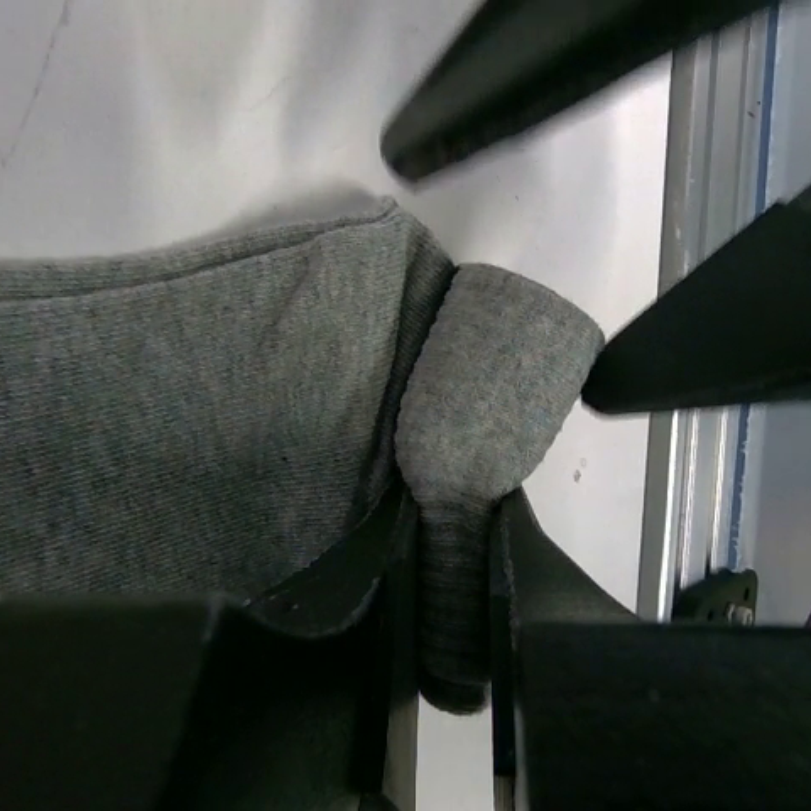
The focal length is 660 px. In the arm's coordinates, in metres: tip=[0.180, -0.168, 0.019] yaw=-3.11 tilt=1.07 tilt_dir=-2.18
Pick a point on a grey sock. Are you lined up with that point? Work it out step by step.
Grey sock: pixel (507, 355)
Where the gripper would land if lowered vertically: (417, 477)
Gap right in the image ≈ -0.012 m (measured in the arm's xy plane; from this camera angle, the point appears right of the landing spot)
Gap up in the image ≈ 0.030 m
Image right, in the arm's axes = (cos(yaw), sin(yaw)) = (cos(-3.11), sin(-3.11)) = (-1.000, -0.032)
Image up, in the arm's axes = (-sin(yaw), cos(yaw)) = (0.032, -1.000)
Move = gap right * image right + gap up * image up = -0.012 * (-1.000, -0.032) + 0.030 * (0.032, -1.000) = (0.013, -0.030) m
Target = tip + move = (0.180, -0.168) + (0.013, -0.030) = (0.193, -0.198) m
Length of the move = sqrt(0.013^2 + (-0.030)^2) = 0.033 m
Lined up (within 0.02 m)? 0.033 >= 0.02, so no
